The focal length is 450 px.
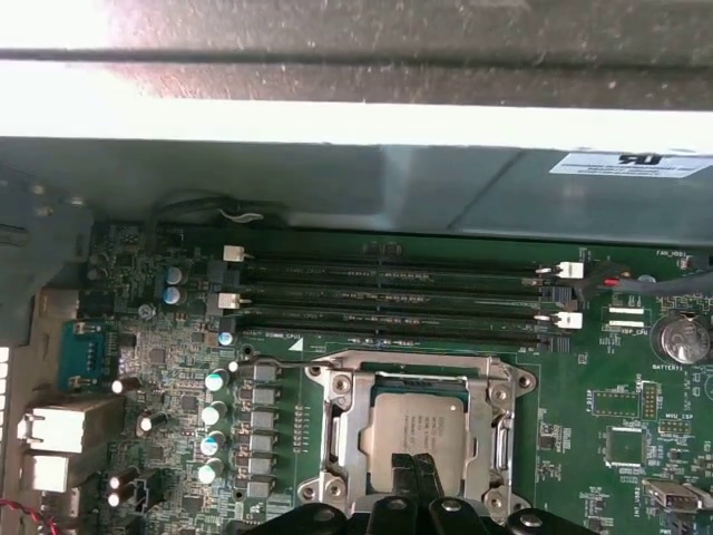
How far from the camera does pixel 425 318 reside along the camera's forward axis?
0.199 meters

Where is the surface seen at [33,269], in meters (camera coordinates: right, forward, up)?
(-0.111, 0.151, 0.001)

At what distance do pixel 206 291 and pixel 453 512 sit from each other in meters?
0.146

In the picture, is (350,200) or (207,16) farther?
(350,200)

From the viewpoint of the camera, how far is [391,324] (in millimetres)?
199

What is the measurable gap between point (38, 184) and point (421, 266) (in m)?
0.146

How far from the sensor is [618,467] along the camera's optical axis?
0.632 ft

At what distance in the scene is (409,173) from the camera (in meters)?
0.114

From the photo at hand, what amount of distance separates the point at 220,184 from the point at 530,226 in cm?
11.9

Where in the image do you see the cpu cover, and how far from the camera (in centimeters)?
(343, 429), 19.4 centimeters

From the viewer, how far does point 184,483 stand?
0.203 metres

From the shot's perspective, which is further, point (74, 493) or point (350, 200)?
point (74, 493)

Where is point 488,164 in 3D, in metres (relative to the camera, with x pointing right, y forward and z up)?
(0.029, 0.099, 0.024)

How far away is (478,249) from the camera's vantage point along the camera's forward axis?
0.654ft

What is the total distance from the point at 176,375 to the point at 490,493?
150 mm

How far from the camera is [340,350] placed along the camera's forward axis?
0.662ft

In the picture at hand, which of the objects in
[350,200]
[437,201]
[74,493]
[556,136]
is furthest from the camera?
[74,493]

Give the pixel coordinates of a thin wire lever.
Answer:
(273, 365)

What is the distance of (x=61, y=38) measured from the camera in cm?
5.6
